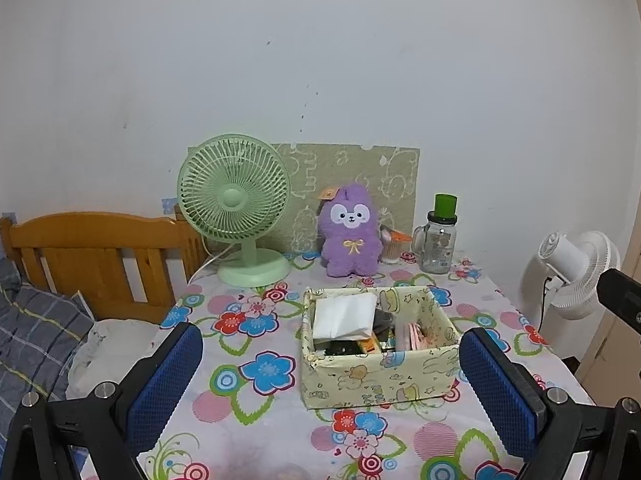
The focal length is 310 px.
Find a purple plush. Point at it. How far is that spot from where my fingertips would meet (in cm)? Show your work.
Where the fingertips would meet: pixel (328, 316), depth ≈ 13.1 cm
Purple plush: pixel (352, 249), depth ≈ 68.9 cm
Ahead = object depth - fingertip depth = 68.9 - 13.1 = 55.8 cm
Right of the fingertips ≈ 5.1 cm
Down from the fingertips ≈ -0.5 cm
Distance = sqrt(ahead^2 + right^2 + down^2) = sqrt(55.8^2 + 5.1^2 + (-0.5)^2) = 56.0 cm
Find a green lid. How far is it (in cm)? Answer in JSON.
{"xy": [444, 201], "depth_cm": 66.3}
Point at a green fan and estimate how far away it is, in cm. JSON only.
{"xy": [234, 178], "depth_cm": 52.8}
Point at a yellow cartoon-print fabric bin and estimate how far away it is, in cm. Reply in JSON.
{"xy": [341, 381], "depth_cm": 33.2}
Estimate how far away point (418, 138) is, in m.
0.744
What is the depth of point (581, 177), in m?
0.792
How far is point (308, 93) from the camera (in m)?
0.692
